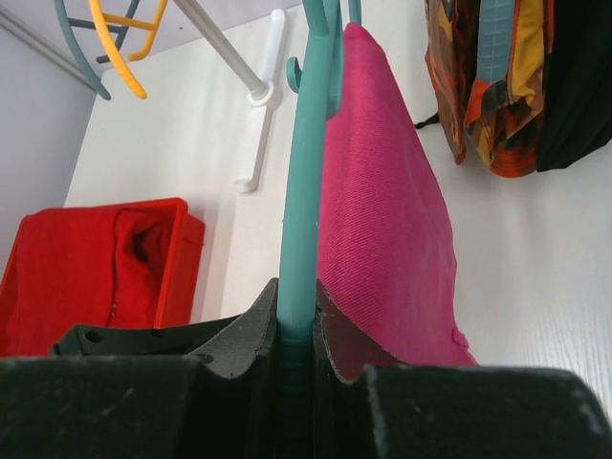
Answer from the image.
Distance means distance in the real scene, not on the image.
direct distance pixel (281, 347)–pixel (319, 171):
2.0 inches.
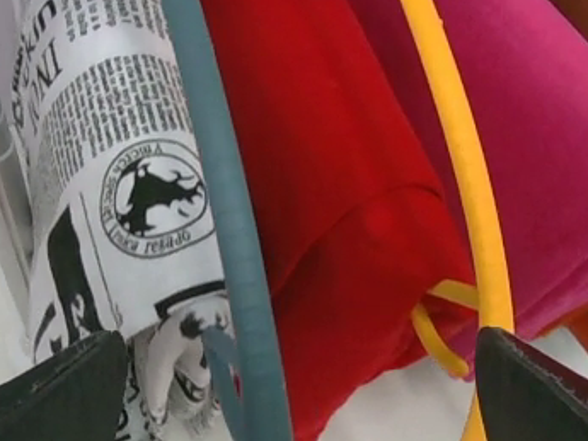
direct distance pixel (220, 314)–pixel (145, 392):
3.3 inches.
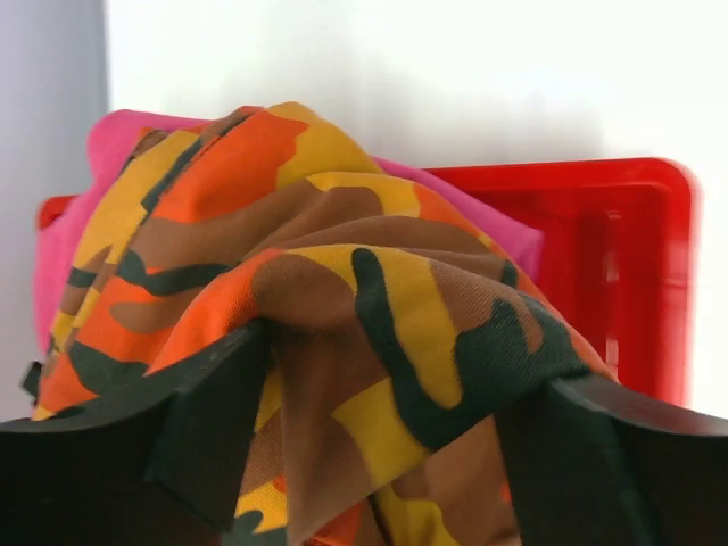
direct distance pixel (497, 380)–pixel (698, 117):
10.2 inches.
